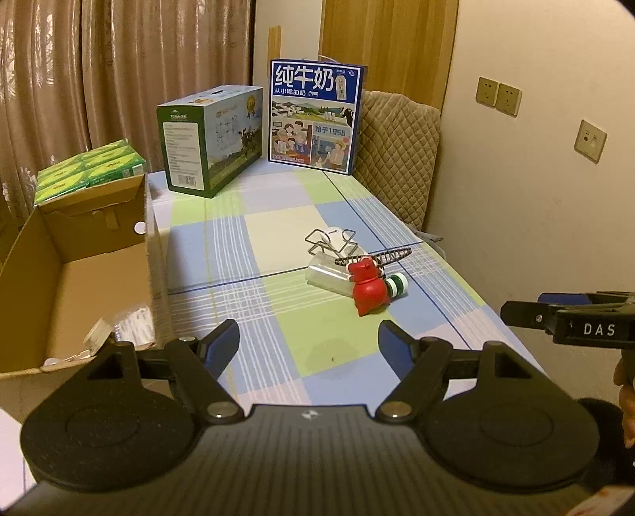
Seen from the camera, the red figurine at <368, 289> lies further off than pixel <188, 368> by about 296 millimetres.
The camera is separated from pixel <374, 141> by 820 millimetres.
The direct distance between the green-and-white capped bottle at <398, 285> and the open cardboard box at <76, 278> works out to 514 millimetres.
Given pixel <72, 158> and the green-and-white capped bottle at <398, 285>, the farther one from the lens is pixel <72, 158>.
